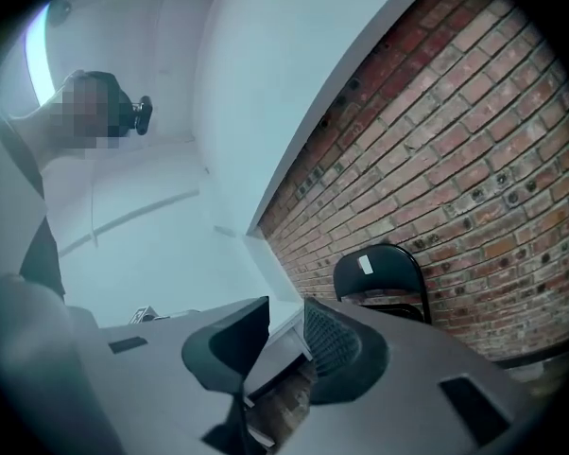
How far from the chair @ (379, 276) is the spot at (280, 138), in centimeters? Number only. 66.0
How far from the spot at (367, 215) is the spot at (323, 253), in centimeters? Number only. 34.8
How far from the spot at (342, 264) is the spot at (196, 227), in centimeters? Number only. 125.0
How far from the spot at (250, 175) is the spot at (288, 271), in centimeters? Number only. 81.9
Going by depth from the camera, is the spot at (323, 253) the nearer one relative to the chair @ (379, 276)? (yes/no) No.
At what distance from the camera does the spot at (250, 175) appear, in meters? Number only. 0.784
